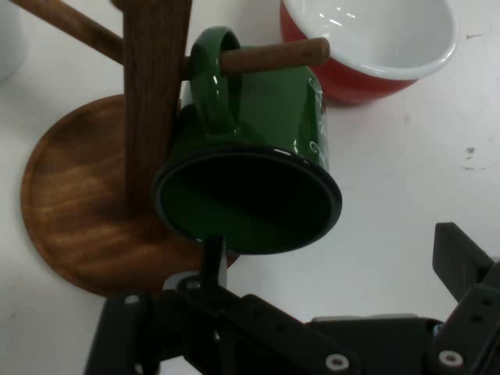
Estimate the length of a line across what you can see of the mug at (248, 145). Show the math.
Real span ~ 7.7 cm
Edges: (177, 125), (327, 168)
Span in the image = sqrt((327 - 177)**2 + (168 - 125)**2) = 156 px
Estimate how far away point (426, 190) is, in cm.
37.0
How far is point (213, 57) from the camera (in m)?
0.201
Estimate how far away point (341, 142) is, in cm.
37.4
